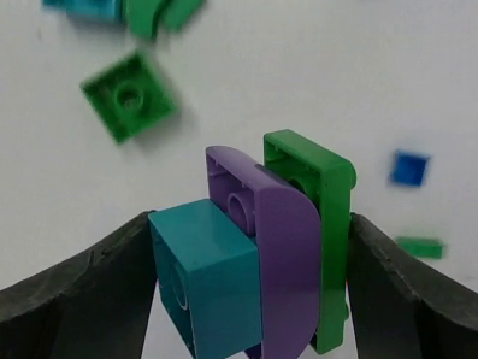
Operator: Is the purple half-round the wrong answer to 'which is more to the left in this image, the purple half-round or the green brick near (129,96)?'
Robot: Yes
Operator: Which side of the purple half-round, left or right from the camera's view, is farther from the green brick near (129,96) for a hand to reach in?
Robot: Right
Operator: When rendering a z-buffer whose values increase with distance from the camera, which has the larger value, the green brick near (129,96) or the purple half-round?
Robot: The green brick
